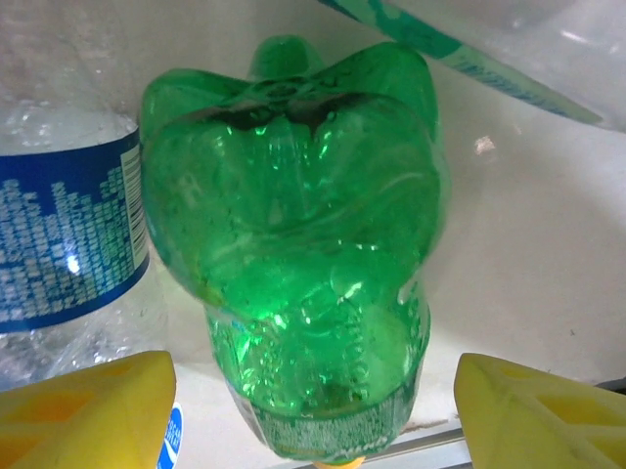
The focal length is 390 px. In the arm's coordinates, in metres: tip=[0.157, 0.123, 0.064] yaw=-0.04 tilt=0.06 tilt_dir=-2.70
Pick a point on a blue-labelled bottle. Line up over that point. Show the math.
Blue-labelled bottle: pixel (59, 245)
Where the gripper would land: (316, 371)
Offset right in the picture ≈ -0.057 m
Offset up in the picture ≈ 0.032 m
Picture right, in the arm's axes = (cos(yaw), sin(yaw)) = (cos(-0.04), sin(-0.04)) = (0.999, -0.040)
Picture up, in the arm's axes = (-sin(yaw), cos(yaw)) = (0.040, 0.999)
Move = offset right · picture right + offset up · picture up = -0.057 · (0.999, -0.040) + 0.032 · (0.040, 0.999) = (-0.056, 0.034) m
New position = tip + move = (0.157, 0.123) + (-0.056, 0.034) = (0.101, 0.157) m
Distance to move = √((-0.056)² + 0.034²) = 0.066 m
Lined up before moving (within 0.02 m)? 0.066 ≥ 0.02, so no
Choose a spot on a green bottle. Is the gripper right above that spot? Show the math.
Green bottle: pixel (294, 254)
Where the gripper would land: (316, 371)
Offset right in the picture ≈ -0.005 m
Offset up in the picture ≈ 0.033 m
Picture right, in the arm's axes = (cos(yaw), sin(yaw)) = (cos(-0.04), sin(-0.04)) = (0.999, -0.040)
Picture up, in the arm's axes = (-sin(yaw), cos(yaw)) = (0.040, 0.999)
Move = offset right · picture right + offset up · picture up = -0.005 · (0.999, -0.040) + 0.033 · (0.040, 0.999) = (-0.004, 0.033) m
New position = tip + move = (0.157, 0.123) + (-0.004, 0.033) = (0.153, 0.156) m
Distance to move = √((-0.004)² + 0.033²) = 0.033 m
Lined up (within 0.02 m)? 0.033 ≥ 0.02, so no
